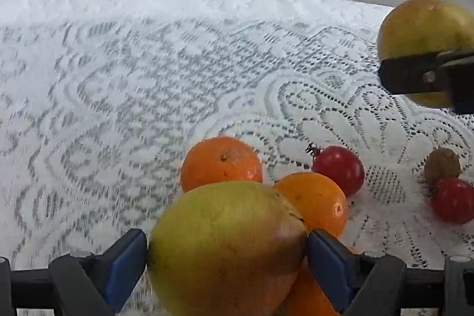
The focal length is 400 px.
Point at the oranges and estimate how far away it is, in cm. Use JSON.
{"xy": [221, 161], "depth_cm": 20.0}
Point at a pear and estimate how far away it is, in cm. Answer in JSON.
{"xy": [224, 254], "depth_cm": 13.1}
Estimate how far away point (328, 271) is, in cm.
12.0
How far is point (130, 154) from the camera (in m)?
0.241
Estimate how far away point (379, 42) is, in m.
0.199
